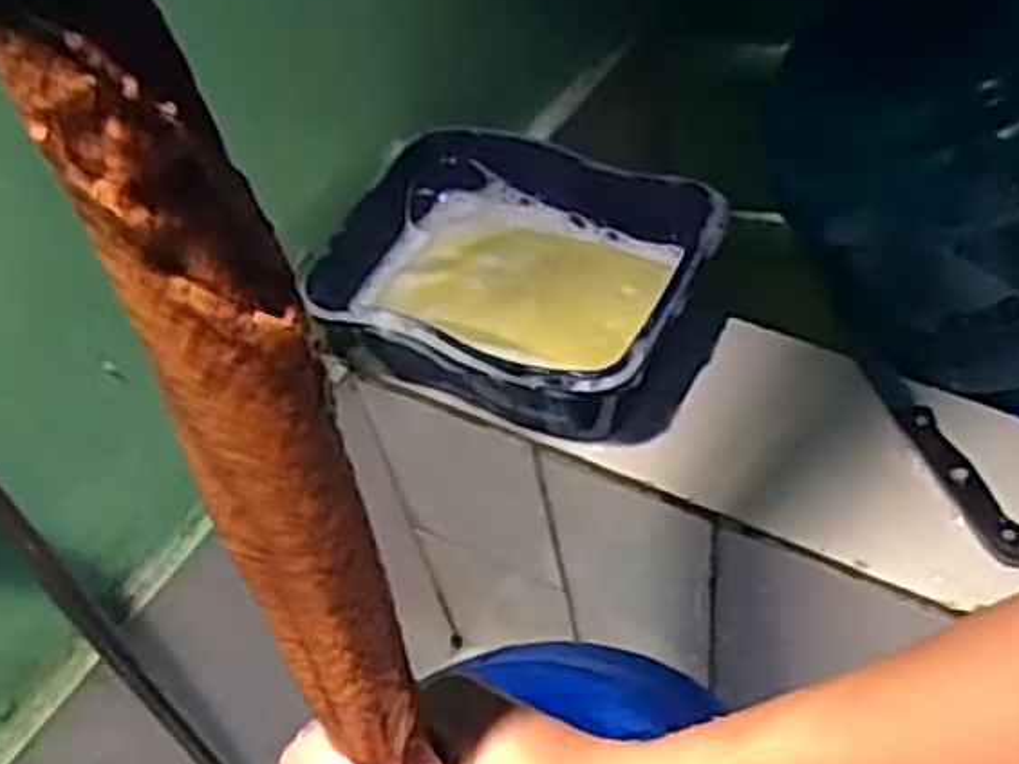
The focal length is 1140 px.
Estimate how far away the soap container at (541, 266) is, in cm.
65.8
